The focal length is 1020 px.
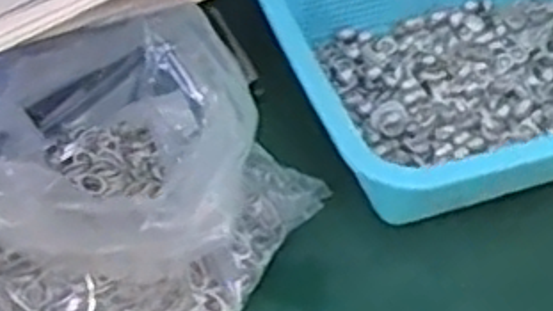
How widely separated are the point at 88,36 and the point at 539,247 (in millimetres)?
264

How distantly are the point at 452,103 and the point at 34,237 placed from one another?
0.26 meters

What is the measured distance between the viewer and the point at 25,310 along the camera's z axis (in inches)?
19.16

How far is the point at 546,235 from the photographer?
544 mm

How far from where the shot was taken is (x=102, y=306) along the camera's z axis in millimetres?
486

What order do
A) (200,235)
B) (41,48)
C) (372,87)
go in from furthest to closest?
1. (372,87)
2. (41,48)
3. (200,235)

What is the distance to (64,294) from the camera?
487mm

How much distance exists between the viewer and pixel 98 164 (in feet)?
1.68

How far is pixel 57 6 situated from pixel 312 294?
0.617 feet

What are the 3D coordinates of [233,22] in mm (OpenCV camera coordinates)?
(-28, -87, 658)

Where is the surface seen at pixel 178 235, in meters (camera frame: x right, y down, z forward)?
(-0.044, 0.036, 0.458)

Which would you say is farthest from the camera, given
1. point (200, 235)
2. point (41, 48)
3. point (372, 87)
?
point (372, 87)

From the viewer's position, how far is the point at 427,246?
53.8 cm

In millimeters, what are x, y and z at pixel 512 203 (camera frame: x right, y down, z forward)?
(130, 27, 557)

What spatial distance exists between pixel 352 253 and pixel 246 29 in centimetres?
19.7

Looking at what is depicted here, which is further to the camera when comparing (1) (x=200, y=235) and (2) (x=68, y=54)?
(2) (x=68, y=54)

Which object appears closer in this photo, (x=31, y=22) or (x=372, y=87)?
(x=31, y=22)

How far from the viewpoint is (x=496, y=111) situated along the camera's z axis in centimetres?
58.6

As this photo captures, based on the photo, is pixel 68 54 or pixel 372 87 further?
pixel 372 87

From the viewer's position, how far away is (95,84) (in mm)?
564

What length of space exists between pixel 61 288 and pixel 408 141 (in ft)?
0.68

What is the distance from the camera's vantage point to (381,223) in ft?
1.78

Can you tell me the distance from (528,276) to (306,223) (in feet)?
0.39
